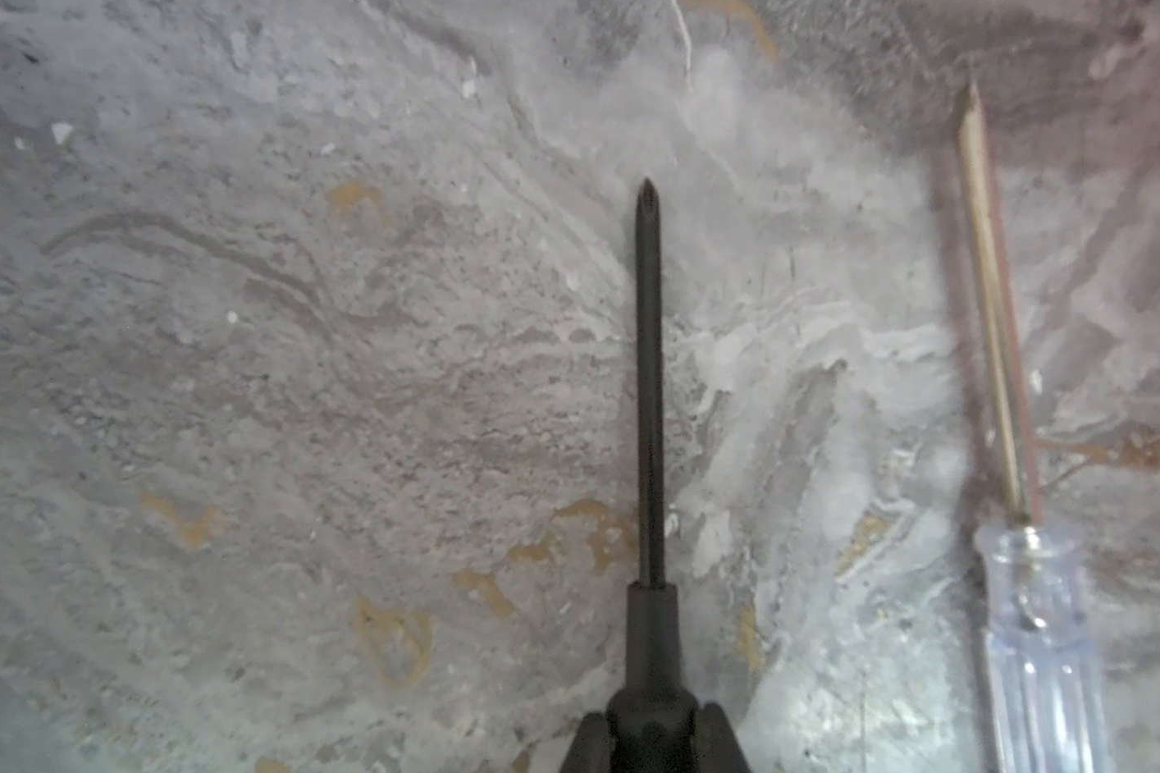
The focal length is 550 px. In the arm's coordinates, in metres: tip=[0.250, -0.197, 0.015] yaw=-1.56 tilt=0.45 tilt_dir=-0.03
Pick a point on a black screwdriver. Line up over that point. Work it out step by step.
Black screwdriver: at (649, 431)
Spot straight below the gripper: (646, 745)
Offset right in the picture: about 0.001 m
Offset up in the picture: about 0.050 m
Picture right, in the arm's axes = (cos(yaw), sin(yaw)) = (cos(-1.56), sin(-1.56)) = (0.011, -1.000)
Picture up, in the arm's axes = (-sin(yaw), cos(yaw)) = (1.000, 0.011)
Move = offset right * picture right + offset up * picture up = 0.001 * (0.011, -1.000) + 0.050 * (1.000, 0.011) = (0.050, 0.000) m
New position = tip + move = (0.250, -0.197) + (0.050, 0.000) = (0.300, -0.197) m
Distance to move = sqrt(0.050^2 + 0.000^2) = 0.050 m
Lined up before the move (within 0.02 m)? 0.050 >= 0.02, so no
